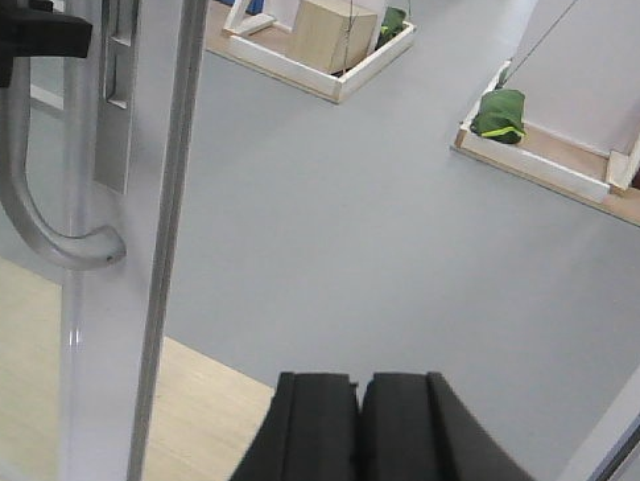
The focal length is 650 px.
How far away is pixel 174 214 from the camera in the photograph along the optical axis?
0.48m

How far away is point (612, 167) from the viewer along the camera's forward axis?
2814 mm

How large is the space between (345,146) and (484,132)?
59.6 cm

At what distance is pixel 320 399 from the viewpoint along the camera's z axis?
4.58 inches

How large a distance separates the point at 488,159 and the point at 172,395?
5.754 feet

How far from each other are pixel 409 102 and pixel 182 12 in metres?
2.66

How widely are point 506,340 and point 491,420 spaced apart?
11.96 inches

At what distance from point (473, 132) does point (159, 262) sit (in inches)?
91.37

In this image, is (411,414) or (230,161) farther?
(230,161)

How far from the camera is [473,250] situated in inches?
81.92

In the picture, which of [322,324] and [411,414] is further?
[322,324]

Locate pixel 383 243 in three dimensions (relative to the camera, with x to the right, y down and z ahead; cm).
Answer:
(19.5, 1.0, 198.8)

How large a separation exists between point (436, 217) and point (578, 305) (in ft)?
1.76

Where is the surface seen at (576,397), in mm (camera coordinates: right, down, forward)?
(653, 400, 1637)

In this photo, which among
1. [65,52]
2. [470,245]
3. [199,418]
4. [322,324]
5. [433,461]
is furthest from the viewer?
[470,245]

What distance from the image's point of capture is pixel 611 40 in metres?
2.71

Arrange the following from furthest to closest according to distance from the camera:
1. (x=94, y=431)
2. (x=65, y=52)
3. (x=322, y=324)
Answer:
1. (x=322, y=324)
2. (x=94, y=431)
3. (x=65, y=52)

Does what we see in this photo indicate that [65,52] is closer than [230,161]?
Yes

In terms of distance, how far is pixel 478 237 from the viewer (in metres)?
2.15

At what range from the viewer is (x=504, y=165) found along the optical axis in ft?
8.62

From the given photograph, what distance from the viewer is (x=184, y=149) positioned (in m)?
0.45

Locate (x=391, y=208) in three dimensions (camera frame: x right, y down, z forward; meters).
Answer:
(0.239, -0.108, 2.168)

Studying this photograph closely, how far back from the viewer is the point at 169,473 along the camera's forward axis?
1.20 meters
